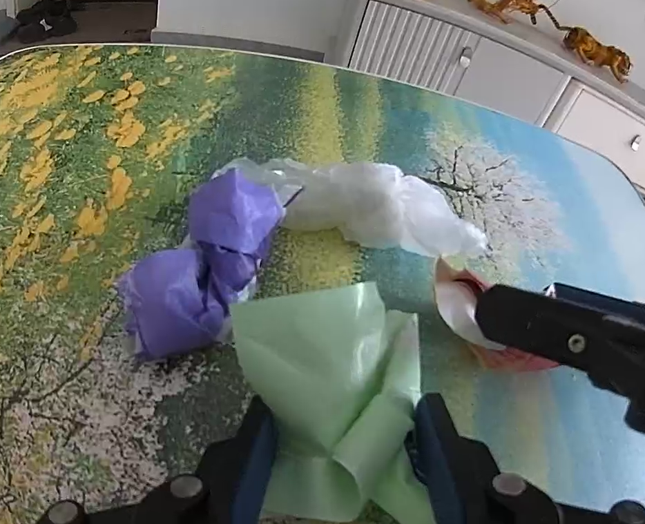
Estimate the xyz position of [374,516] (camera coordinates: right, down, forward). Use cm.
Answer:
(1.5, 7.9, 11.4)

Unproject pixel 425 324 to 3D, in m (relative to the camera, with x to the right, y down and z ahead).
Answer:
(0.042, 0.025, 0.167)

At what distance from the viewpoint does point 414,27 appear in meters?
0.908

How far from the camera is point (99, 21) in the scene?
143.6cm

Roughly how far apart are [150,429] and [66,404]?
31 mm

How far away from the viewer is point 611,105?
973mm

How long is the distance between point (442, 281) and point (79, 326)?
0.134 m

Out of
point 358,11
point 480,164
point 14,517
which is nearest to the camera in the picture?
point 14,517

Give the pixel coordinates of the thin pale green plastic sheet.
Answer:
(333,382)

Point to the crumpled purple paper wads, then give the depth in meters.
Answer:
[201, 279], 0.133 meters

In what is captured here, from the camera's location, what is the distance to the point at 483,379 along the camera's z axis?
0.508ft

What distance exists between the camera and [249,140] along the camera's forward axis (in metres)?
0.223

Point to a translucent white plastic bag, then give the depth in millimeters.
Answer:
(381, 206), 163 millimeters

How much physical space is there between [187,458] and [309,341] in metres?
0.057

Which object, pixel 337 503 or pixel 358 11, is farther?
pixel 358 11

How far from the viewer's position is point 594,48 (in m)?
0.978

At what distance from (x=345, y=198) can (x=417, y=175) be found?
3.25 inches

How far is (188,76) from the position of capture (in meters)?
0.261

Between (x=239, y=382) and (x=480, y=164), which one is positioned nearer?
(x=239, y=382)

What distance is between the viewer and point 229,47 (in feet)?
4.152
